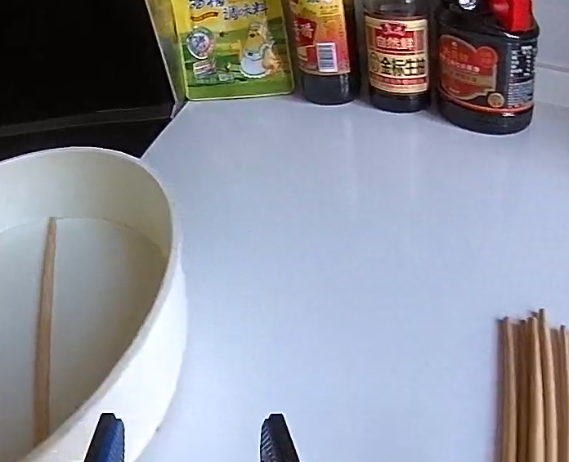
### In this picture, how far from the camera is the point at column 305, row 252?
About 343 mm.

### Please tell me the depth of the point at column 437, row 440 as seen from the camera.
About 227 mm.

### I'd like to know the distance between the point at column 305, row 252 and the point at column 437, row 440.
About 158 mm.

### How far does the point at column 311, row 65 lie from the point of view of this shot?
About 493 mm.

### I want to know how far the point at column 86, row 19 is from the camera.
About 496 mm.

